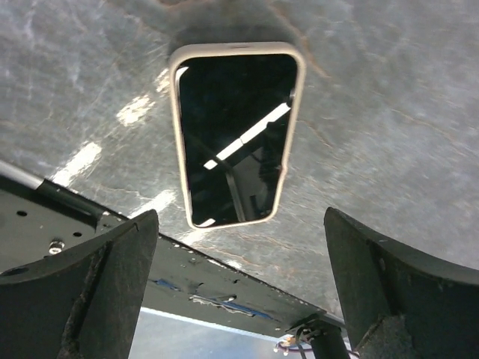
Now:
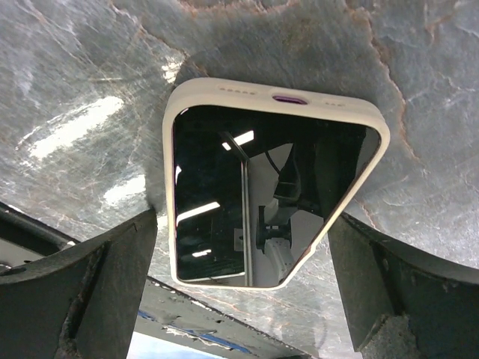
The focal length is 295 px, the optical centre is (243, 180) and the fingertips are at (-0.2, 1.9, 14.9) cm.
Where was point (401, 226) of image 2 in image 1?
[342, 138]
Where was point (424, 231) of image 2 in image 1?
[360, 138]
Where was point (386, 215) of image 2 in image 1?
[327, 130]
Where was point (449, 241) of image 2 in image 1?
[381, 144]
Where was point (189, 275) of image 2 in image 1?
[202, 218]
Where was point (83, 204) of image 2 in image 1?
[113, 170]
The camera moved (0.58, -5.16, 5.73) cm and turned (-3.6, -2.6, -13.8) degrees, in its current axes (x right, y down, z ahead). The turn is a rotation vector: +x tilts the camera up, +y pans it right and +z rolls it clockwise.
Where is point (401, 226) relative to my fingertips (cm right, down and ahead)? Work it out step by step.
Same point in image 1: (342, 138)
Lens distortion: small
Corrected for the turn = (342, 138) rotated by (3.6, 2.6, 13.8) degrees = (368, 145)
Disparity in y = 145 - 226 = -81 px
Pixels from centre = 145 - 180 = -35 px
Depth = (focal length · move down - pixels from centre · move ahead) / disparity = (295 · (-5.16) - (-35) · 5.73) / (-81) = (-1522.2 - (-200.55)) / (-81) = -1321.65 / (-81) = 16.3 cm
Right of the camera = (x - centre x) · depth / focal length = (401 - 243) · 16.3 / 295 = 8.7 cm
Down from the camera = (y - centre y) · depth / focal length = (226 - 180) · 16.3 / 295 = 2.5 cm
Offset = (right, down, depth) - fingertips = (8.7, 2.5, 16.3) - (-0.2, 1.9, 14.9) = (8.9, 0.6, 1.4) cm
Between the fingers? no
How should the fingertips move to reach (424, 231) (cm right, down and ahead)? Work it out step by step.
Same point in image 1: (360, 138)
Lens distortion: small
Corrected for the turn = (360, 138) rotated by (3.6, 2.6, 13.8) degrees = (386, 150)
Disparity in y = 150 - 231 = -81 px
Pixels from centre = 150 - 180 = -30 px
Depth = (focal length · move down - pixels from centre · move ahead) / disparity = (295 · (-5.16) - (-30) · 5.73) / (-81) = (-1522.2 - (-171.9)) / (-81) = -1350.3 / (-81) = 16.7 cm
Right of the camera ≈ 10.4 cm
Down from the camera ≈ 2.9 cm
Offset = (right, down, depth) - fingertips = (10.4, 2.9, 16.7) - (-0.2, 1.9, 14.9) = (10.6, 1.0, 1.8) cm
Between the fingers? no
